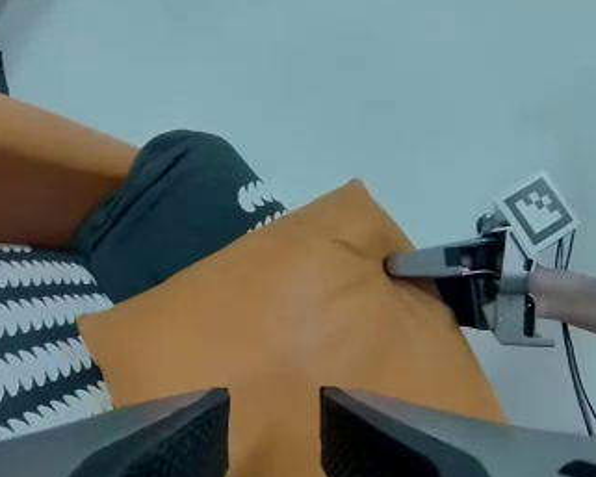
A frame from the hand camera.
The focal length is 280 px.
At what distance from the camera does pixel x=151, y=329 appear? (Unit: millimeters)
259 mm

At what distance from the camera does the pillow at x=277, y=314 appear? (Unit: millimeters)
265 mm

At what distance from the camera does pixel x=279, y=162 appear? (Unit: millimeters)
494 mm

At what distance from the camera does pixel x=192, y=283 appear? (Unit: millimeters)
283 mm

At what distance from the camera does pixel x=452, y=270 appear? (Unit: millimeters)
266 mm

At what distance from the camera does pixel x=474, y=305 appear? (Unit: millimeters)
281 mm

